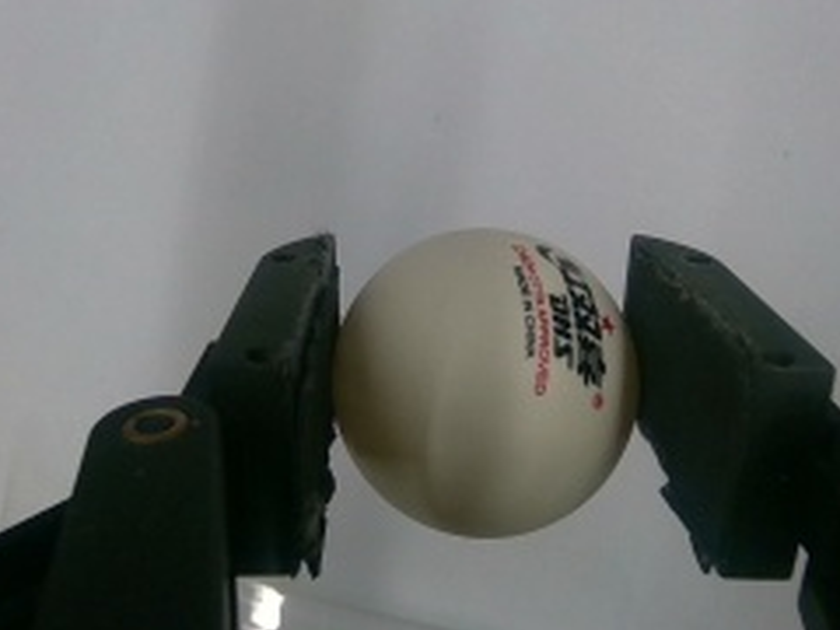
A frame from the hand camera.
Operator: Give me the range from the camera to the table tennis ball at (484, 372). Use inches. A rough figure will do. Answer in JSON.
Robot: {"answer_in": 3}
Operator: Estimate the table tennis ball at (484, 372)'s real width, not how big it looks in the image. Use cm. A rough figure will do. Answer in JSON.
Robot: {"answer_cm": 3}
